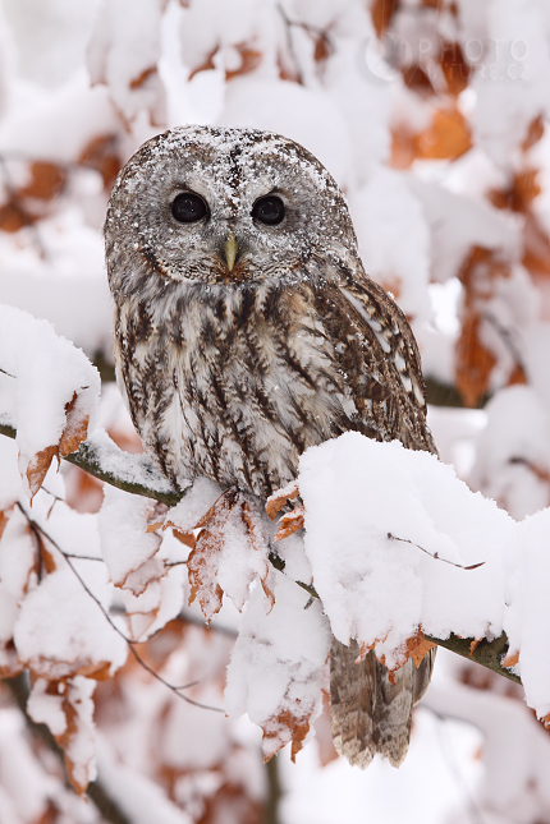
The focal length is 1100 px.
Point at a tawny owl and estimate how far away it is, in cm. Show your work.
Location: (259, 346)
Edge pixels: (187, 127), (402, 755)
Size in pixels = √((402 − 187)² + (755 − 127)²) = 664 px
Real size ≈ 37.3 cm
Depth = focal length × real size / size in pixels = 1100 × 37.3 / 664 = 61.8 cm
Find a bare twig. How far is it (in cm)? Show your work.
Location: (113, 624)
Edge pixels: (18, 503), (212, 710)
Size in pixels = √((212 − 18)² + (710 − 503)²) = 284 px
Real size ≈ 16.9 cm
Depth = focal length × real size / size in pixels = 1100 × 16.9 / 284 = 65.5 cm
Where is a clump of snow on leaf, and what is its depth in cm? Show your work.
Location: (279, 666)
Edge pixels: (273, 754), (285, 578)
Size in pixels = √((285 − 273)² + (754 − 578)²) = 176 px
Real size ≈ 9.9 cm
Depth = focal length × real size / size in pixels = 1100 × 9.9 / 176 = 61.9 cm
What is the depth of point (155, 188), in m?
0.631
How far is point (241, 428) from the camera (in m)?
0.599
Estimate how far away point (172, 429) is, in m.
0.616
